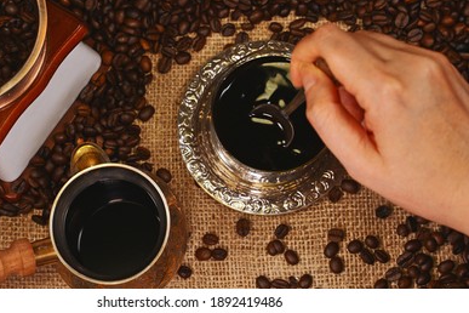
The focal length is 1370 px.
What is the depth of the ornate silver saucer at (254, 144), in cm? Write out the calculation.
Endpoints: (222, 50), (288, 213)
Actual size: about 12.4 cm
Size in pixels = sqrt((288 - 222)^2 + (213 - 50)^2) = 176 px
Distance = focal length * actual size / size in pixels = 1370 * 12.4 / 176 = 96.5 cm
